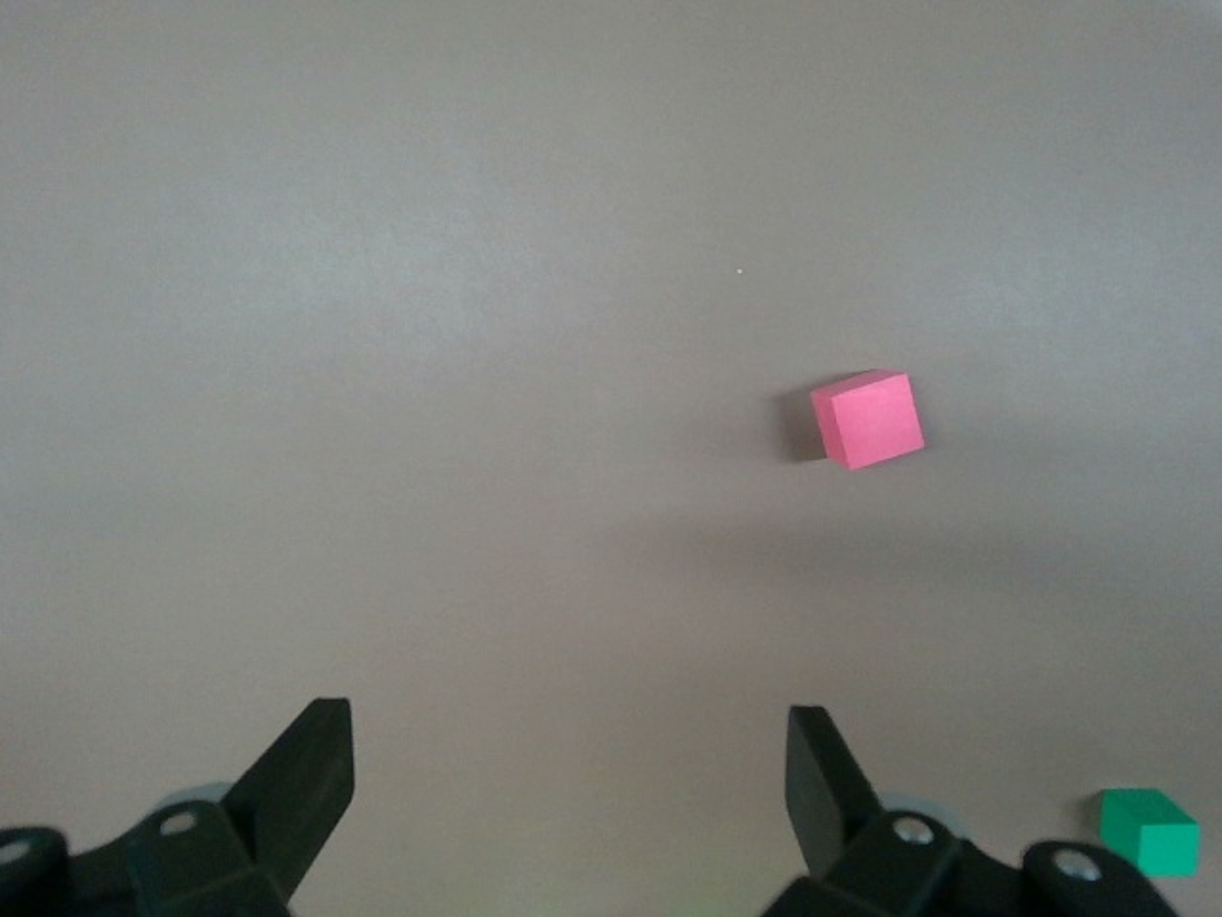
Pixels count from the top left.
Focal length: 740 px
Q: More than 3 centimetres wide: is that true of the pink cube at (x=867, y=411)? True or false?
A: True
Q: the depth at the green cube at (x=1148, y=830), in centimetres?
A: Approximately 62.8 centimetres
